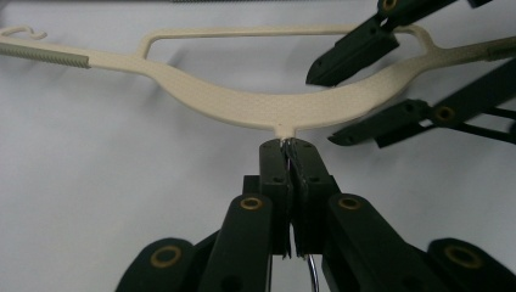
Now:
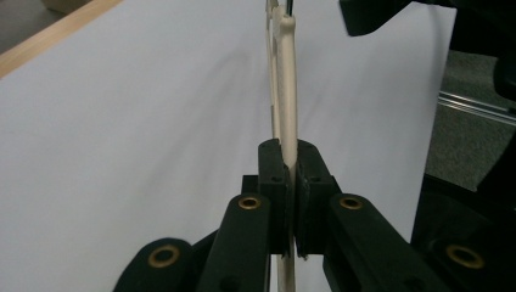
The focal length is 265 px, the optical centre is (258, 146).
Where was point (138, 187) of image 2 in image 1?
[133, 119]
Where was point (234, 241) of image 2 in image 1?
on the gripper
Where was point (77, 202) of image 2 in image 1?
[47, 136]
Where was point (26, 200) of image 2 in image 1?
out of view
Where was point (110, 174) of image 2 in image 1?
[91, 95]
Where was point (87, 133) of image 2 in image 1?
[51, 24]
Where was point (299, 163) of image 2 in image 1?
on the gripper
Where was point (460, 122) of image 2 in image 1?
out of view
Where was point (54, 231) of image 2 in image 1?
[19, 178]
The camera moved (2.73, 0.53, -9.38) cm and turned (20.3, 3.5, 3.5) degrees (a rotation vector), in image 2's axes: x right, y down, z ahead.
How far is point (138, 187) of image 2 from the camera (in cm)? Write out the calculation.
In image 1: (133, 119)
Lens distortion: small
Without the rotation = (133, 119) rotated by (-20.3, -3.5, -3.5) degrees = (109, 224)
Shift in y = 224 - 187 = 37 px
Pixels from centre = 224 - 146 = 78 px
Depth = (focal length * move down - pixels from centre * move ahead) / shift = (265 * 0.53 - 78 * (-9.38)) / 37 = (140.45 - (-731.64)) / 37 = 872.09 / 37 = 23.6 cm
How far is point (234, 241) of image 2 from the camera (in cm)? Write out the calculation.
In image 1: it moves with the camera, so can't triangulate
Estimated depth ~ 5.8 cm
